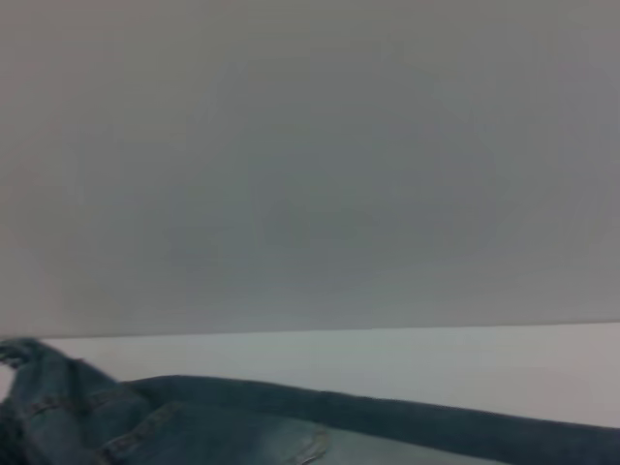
**Straight-line distance, the point at (x=133, y=313) to the point at (x=3, y=162) in m? Digits only.**
0.174

**In this picture, how far from the camera is the point at (x=79, y=92) in m? Digits only.**
0.425

**depth from camera for the point at (x=412, y=37)
Report lengths in m. Digits only.**
0.324

**Does the point at (x=449, y=16) appear deeper in the image than the point at (x=250, y=449)? Return a boolean.**
false

